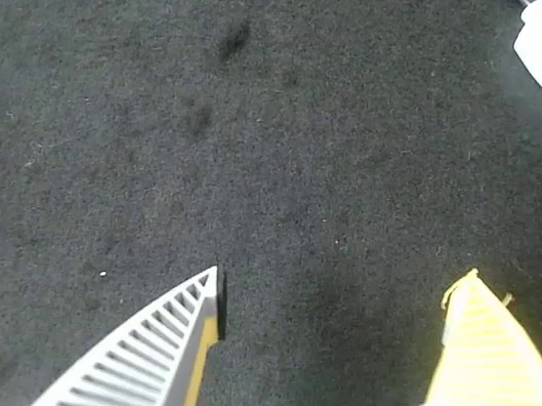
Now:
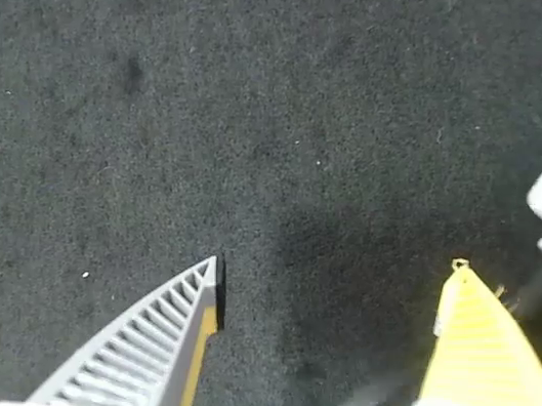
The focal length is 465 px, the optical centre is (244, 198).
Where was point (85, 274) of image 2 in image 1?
[103, 273]
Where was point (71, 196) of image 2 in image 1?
[112, 202]
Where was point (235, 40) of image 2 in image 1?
[296, 124]
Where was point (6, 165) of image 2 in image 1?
[62, 157]
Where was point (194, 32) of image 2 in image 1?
[264, 106]
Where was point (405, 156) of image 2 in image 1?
[407, 258]
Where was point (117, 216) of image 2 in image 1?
[149, 232]
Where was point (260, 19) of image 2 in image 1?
[321, 115]
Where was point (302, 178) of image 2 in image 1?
[320, 250]
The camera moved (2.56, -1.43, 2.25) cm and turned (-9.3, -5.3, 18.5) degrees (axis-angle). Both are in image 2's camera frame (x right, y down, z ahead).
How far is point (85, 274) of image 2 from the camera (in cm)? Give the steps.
Match in image 1: (103, 273)
Lens distortion: small
Without the rotation = (103, 273) rotated by (9.3, 5.3, -18.5) degrees = (168, 230)
Shift in x = 168 − 85 = 83 px
Pixels from centre = 168 − 244 = -76 px
Depth = (focal length × move right − pixels from centre × move ahead) ÷ shift = (465 × 2.56 − (-76) × 2.25) ÷ 83 = (1190.4 − (-171)) ÷ 83 = 1361.4 ÷ 83 = 16.4 cm
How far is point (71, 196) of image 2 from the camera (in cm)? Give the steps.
Match in image 1: (112, 202)
Lens distortion: small
Without the rotation = (112, 202) rotated by (9.3, 5.3, -18.5) degrees = (152, 162)
Shift in x = 152 − 71 = 81 px
Pixels from centre = 152 − 244 = -92 px
Depth = (focal length × move right − pixels from centre × move ahead) ÷ shift = (465 × 2.56 − (-92) × 2.25) ÷ 81 = (1190.4 − (-207)) ÷ 81 = 1397.4 ÷ 81 = 17.3 cm
